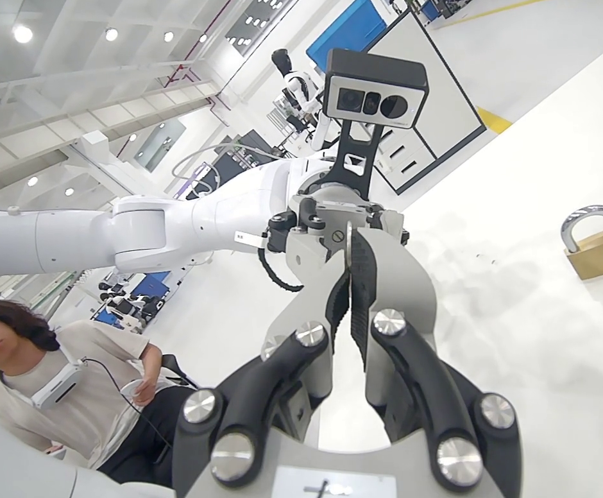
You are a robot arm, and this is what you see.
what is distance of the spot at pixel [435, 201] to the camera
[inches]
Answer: 17.6
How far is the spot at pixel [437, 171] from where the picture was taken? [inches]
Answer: 76.0
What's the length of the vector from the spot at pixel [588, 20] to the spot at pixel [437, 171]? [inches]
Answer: 58.6
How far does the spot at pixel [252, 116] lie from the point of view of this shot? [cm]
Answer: 564.5
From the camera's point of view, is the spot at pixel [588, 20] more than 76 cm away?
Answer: yep
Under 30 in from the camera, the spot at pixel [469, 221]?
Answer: yep
